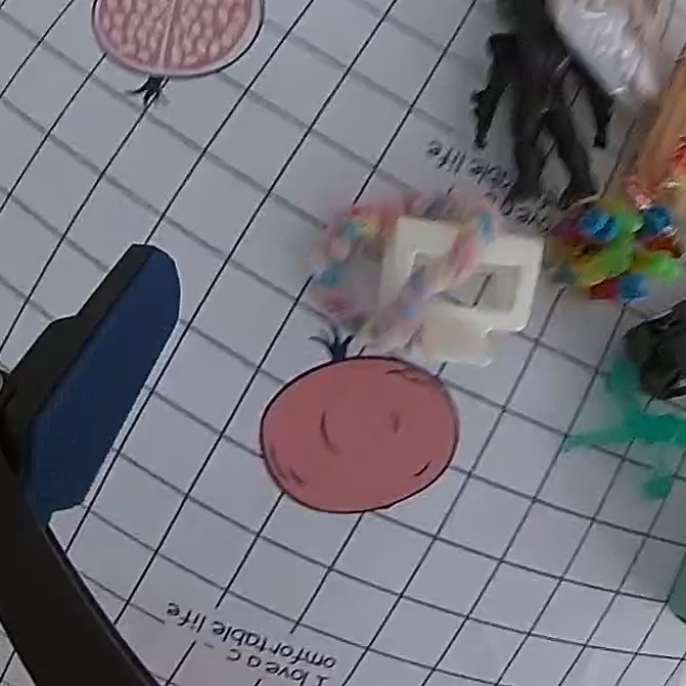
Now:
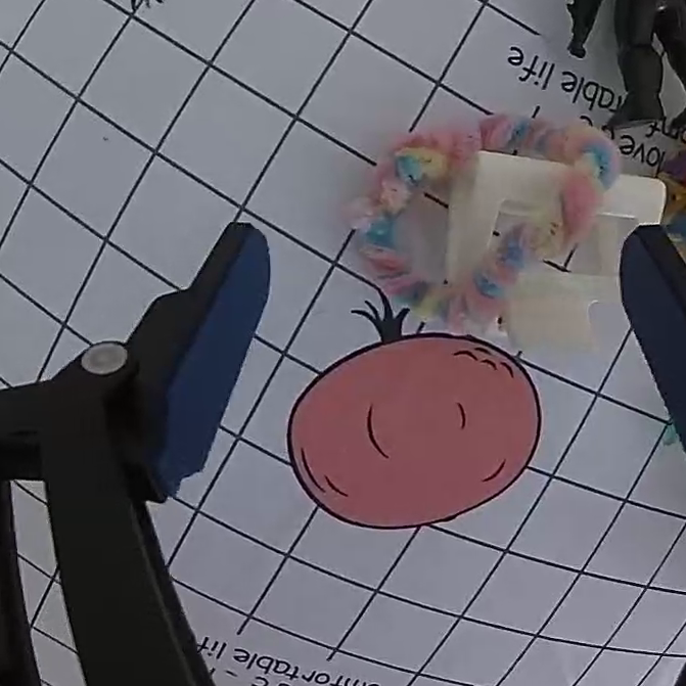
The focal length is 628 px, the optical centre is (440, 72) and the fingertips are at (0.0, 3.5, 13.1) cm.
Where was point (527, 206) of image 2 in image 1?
[431, 256]
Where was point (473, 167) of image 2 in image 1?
[395, 228]
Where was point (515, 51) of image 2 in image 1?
[434, 144]
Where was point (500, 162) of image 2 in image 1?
[414, 224]
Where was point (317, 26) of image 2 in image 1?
[284, 124]
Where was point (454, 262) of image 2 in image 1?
[383, 299]
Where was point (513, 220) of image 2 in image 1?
[419, 266]
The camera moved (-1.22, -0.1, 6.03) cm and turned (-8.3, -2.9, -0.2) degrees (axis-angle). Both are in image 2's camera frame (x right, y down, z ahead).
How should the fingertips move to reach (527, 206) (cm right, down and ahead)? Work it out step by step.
In image 1: (431, 256)
Lens distortion: small
With the camera's turn undone = (431, 256) rotated by (8.3, 2.9, 0.2) degrees = (462, 161)
Disparity in x = 462 − 527 = -65 px
Pixels from centre = 462 − 440 = 22 px
Depth = (focal length × move right − pixels from centre × move ahead) / disparity = (628 × (-1.22) − 22 × 6.03) / (-65) = (-766.16 − 132.66) / (-65) = -898.82 / (-65) = 13.8 cm
Right of the camera = (x − centre x) × depth / focal length = (527 − 440) × 13.8 / 628 = 1.9 cm
Down from the camera = (y − centre y) × depth / focal length = (206 − 72) × 13.8 / 628 = 2.9 cm
Offset = (right, down, depth) − fingertips = (1.9, 2.9, 13.8) − (0.0, 3.5, 13.1) = (1.9, -0.6, 0.7) cm
Between the fingers? maybe
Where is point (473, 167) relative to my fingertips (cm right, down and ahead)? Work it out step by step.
In image 1: (395, 228)
Lens distortion: small
With the camera's turn undone = (395, 228) rotated by (8.3, 2.9, 0.2) degrees = (427, 134)
Disparity in x = 427 − 473 = -46 px
Pixels from centre = 427 − 440 = -13 px
Depth = (focal length × move right − pixels from centre × move ahead) / disparity = (628 × (-1.22) − (-13) × 6.03) / (-46) = (-766.16 − (-78.39)) / (-46) = -687.77 / (-46) = 15.0 cm
Right of the camera = (x − centre x) × depth / focal length = (473 − 440) × 15.0 / 628 = 0.8 cm
Down from the camera = (y − centre y) × depth / focal length = (167 − 72) × 15.0 / 628 = 2.3 cm
Offset = (right, down, depth) − fingertips = (0.8, 2.3, 15.0) − (0.0, 3.5, 13.1) = (0.8, -1.2, 1.9) cm
Between the fingers? no
